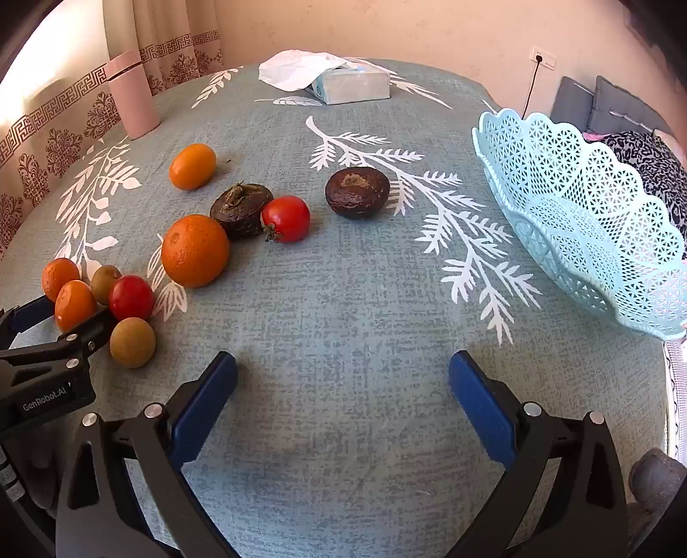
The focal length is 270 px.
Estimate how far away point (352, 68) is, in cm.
24.3
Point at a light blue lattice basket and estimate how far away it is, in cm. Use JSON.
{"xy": [535, 185], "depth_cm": 17.5}
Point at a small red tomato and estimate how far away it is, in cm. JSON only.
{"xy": [284, 216], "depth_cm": 13.7}
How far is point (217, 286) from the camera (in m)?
0.14
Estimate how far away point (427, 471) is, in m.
0.08
